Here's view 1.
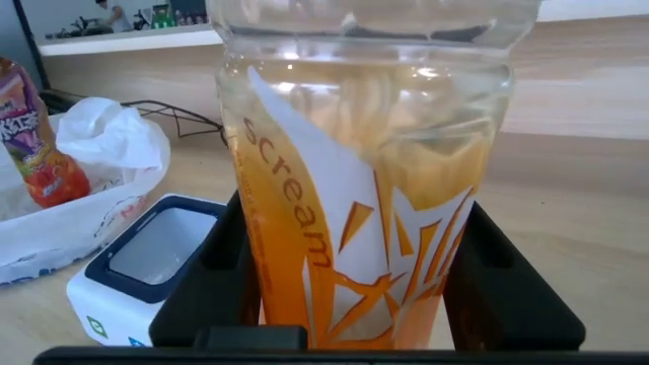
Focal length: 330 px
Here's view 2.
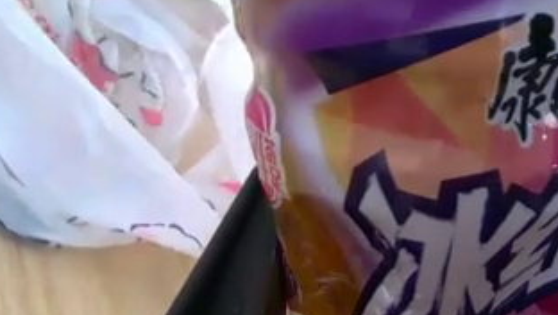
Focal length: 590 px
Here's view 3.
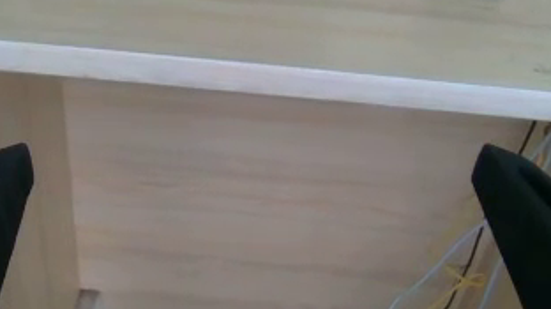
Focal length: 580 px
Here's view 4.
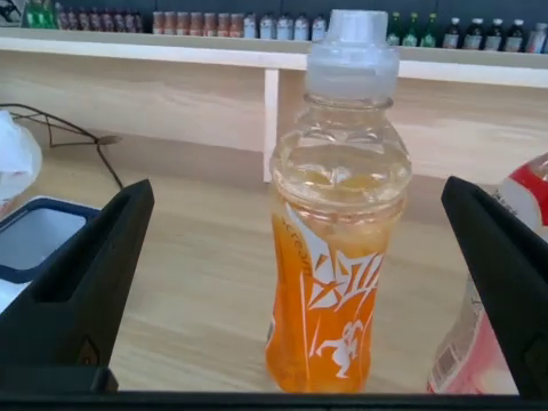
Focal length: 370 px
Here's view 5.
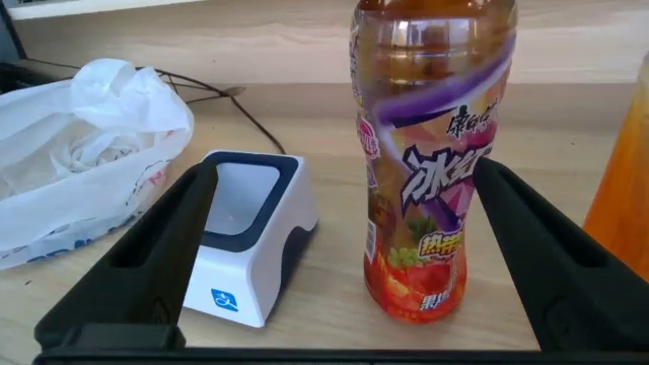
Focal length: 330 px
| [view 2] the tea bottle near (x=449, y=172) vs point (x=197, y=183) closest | the tea bottle near (x=449, y=172) |
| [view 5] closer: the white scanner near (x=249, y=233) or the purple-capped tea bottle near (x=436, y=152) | the purple-capped tea bottle |
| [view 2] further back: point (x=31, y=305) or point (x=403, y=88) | point (x=31, y=305) |
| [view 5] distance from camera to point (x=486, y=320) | 22 cm |
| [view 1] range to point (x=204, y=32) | 48 cm |
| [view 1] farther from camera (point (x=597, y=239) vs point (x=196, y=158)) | point (x=196, y=158) |
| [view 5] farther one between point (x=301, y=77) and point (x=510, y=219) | point (x=301, y=77) |
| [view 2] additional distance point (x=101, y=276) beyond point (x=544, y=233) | 21 cm |
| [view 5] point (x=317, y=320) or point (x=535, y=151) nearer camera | point (x=317, y=320) |
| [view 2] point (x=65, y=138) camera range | 24 cm |
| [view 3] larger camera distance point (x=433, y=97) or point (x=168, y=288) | point (x=168, y=288) |
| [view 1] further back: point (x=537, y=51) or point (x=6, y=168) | point (x=6, y=168) |
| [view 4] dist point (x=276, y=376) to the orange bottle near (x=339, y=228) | 13 cm |
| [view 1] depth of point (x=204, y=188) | 45 cm |
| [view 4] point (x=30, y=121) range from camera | 75 cm |
